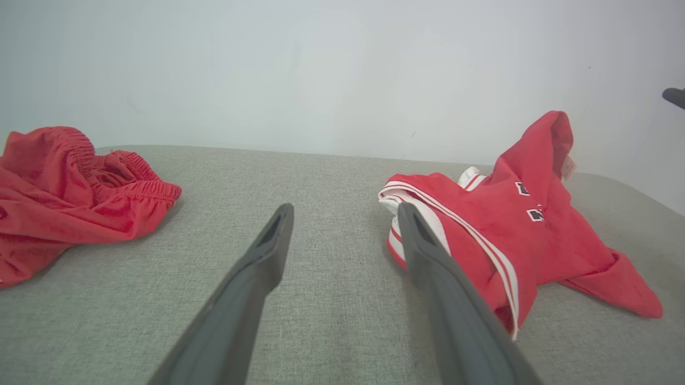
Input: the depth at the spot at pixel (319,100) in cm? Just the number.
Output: 53.8
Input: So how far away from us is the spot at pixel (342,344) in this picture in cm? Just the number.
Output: 17.3
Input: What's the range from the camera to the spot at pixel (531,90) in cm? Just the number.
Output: 57.6
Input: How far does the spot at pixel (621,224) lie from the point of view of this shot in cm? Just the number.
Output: 34.3
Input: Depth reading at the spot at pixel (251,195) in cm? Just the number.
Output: 29.1
